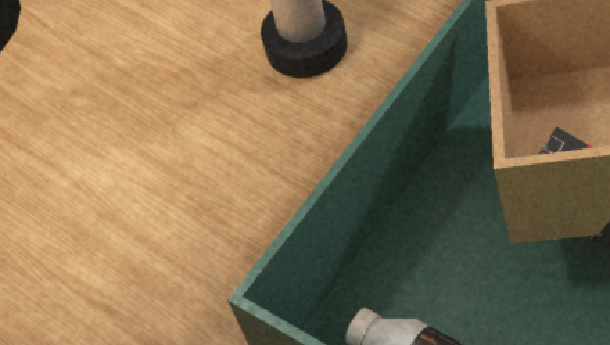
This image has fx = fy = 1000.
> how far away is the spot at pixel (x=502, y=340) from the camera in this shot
750 millimetres.
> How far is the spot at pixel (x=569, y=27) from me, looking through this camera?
785 millimetres.
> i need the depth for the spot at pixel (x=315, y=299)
781 millimetres.
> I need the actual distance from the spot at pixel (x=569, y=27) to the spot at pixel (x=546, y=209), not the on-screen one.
174 millimetres.
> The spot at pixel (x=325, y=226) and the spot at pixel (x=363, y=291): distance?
83 millimetres.
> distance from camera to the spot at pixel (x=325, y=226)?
739 millimetres.
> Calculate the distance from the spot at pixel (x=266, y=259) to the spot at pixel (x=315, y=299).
108 millimetres.
